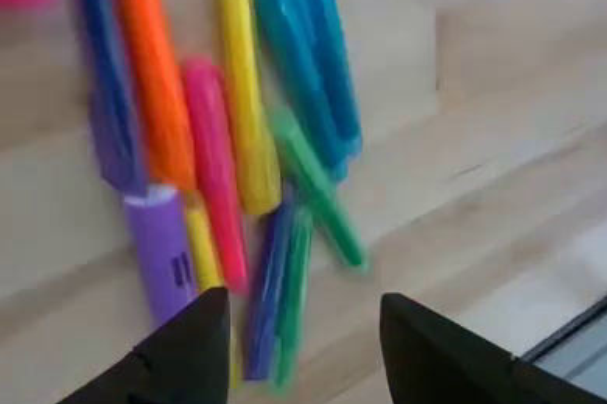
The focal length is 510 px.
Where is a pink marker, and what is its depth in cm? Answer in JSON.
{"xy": [201, 73], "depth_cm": 16.0}
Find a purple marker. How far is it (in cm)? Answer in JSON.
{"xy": [156, 219], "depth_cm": 16.1}
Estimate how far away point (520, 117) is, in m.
0.248
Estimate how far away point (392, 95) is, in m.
0.207
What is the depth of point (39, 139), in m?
0.150
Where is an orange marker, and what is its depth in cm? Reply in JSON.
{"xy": [142, 10], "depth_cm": 14.4}
